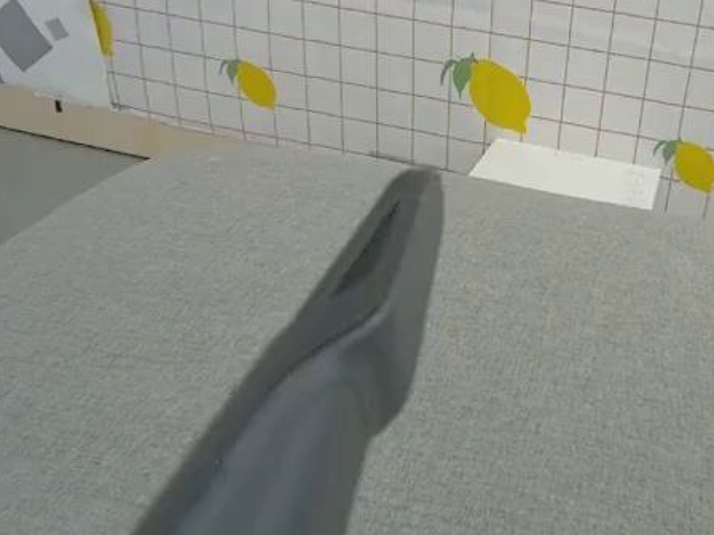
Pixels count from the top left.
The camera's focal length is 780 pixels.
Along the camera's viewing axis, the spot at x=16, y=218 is 116.4 cm out.
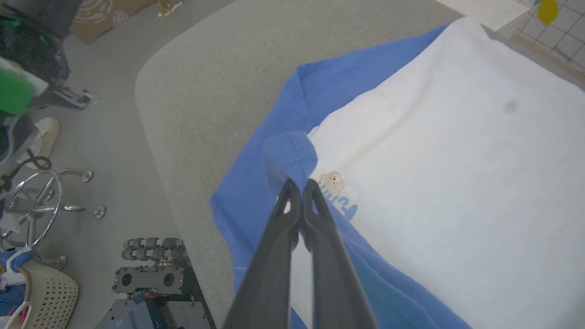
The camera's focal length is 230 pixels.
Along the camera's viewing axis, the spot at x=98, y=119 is 114.5 cm out.
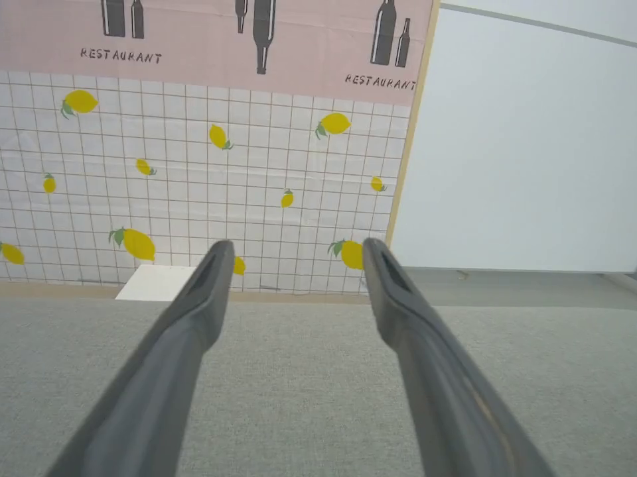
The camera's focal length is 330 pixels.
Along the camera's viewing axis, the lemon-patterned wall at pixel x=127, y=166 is 75.4 cm out.
